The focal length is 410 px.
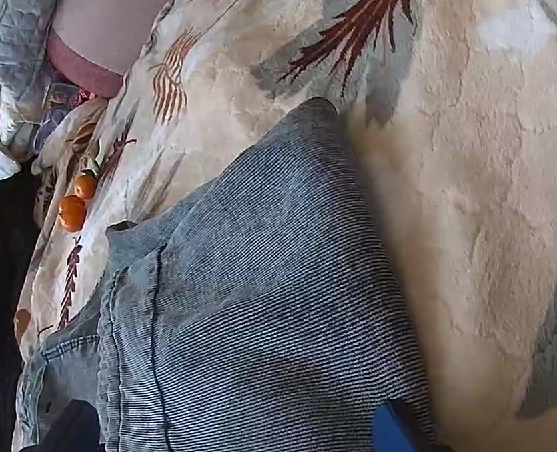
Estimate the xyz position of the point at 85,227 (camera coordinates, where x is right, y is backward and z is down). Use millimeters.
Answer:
(-239, -473, -4)

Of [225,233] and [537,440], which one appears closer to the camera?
[537,440]

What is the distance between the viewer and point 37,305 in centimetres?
51.3

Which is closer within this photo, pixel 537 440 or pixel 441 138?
pixel 537 440

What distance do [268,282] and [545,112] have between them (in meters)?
0.115

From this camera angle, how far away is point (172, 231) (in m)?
0.233

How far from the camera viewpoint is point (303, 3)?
0.240m

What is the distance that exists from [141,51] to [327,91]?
1.678 ft

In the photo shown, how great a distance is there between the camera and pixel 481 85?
12.5 cm

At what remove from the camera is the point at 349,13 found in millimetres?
204

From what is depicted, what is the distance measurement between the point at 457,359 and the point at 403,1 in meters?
0.155

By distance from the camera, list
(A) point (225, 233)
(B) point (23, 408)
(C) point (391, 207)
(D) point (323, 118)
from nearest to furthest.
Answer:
(C) point (391, 207), (D) point (323, 118), (A) point (225, 233), (B) point (23, 408)

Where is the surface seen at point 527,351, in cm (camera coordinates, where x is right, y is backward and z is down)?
(6.5, -8.8, 2.9)

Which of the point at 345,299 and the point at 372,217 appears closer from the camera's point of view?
the point at 345,299

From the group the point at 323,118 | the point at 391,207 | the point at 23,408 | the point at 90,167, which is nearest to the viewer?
the point at 391,207

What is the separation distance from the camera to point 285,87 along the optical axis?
22.1 cm

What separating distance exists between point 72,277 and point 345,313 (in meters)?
0.441

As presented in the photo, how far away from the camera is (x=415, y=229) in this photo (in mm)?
130

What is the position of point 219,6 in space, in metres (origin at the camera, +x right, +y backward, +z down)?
(-0.049, -0.348, -0.211)

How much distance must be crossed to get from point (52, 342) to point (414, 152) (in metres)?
0.333

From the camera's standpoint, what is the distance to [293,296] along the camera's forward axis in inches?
5.58

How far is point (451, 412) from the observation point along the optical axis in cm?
9.7

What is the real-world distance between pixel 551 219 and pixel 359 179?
0.072 metres
